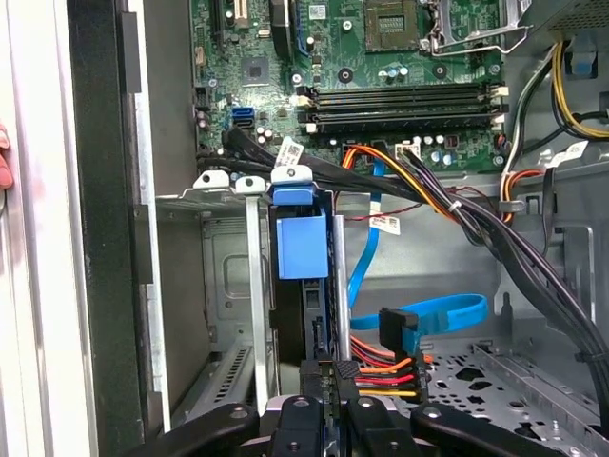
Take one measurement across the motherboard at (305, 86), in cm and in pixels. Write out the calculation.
Real size ≈ 23.7 cm
Edge pixels: (194, 86), (501, 86)
Size in the image = 501 - 194 = 307 px
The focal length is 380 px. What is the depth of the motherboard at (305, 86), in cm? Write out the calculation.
Depth = focal length * real size / size in the image = 380 * 23.7 / 307 = 29.3 cm
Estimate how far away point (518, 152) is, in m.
0.292
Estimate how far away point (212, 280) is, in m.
0.315
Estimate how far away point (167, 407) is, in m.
0.154
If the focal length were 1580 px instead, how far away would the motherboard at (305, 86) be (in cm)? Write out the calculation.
Depth = focal length * real size / size in the image = 1580 * 23.7 / 307 = 122.0 cm
